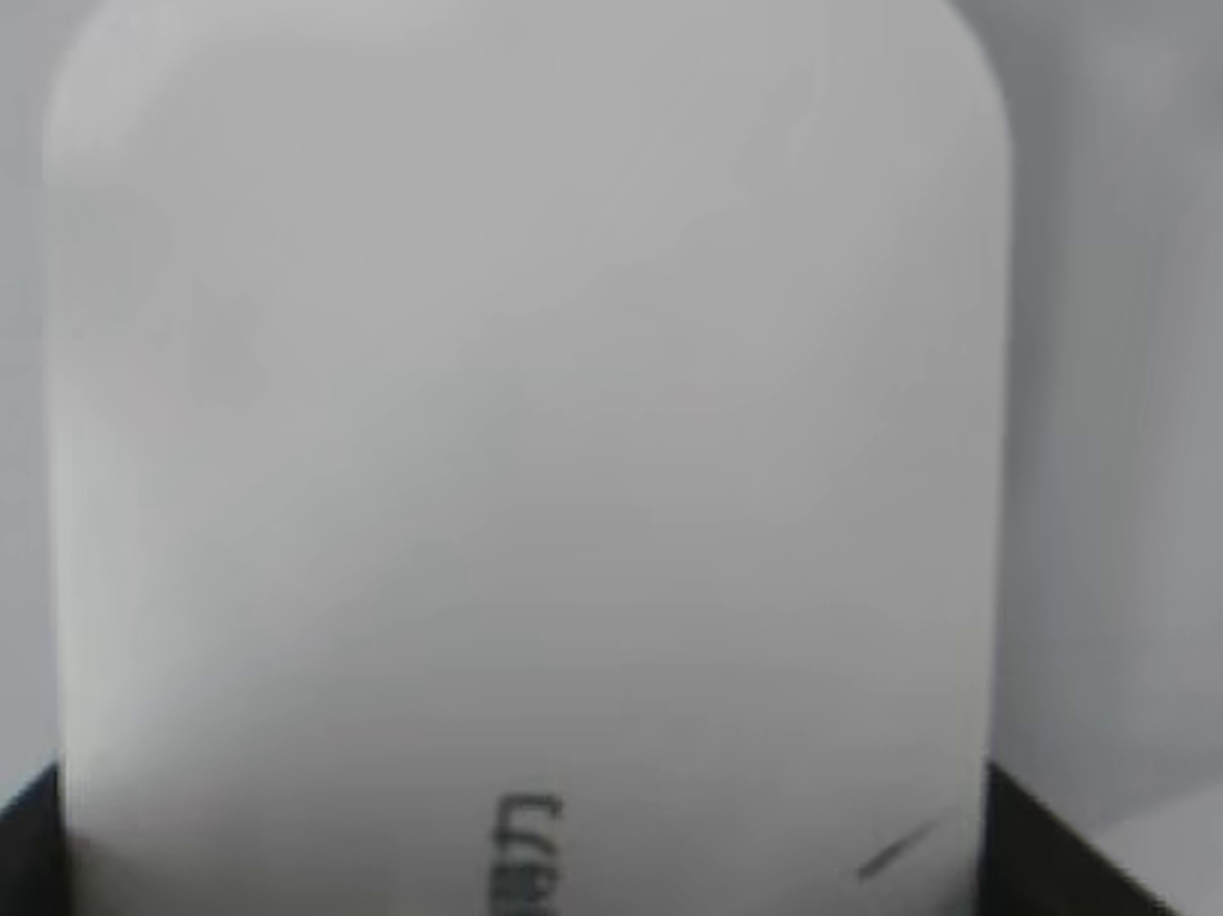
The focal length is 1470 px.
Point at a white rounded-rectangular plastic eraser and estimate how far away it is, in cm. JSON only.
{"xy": [527, 340], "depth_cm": 9.2}
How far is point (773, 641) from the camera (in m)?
0.10
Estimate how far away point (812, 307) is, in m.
0.09
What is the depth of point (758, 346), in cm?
9.3
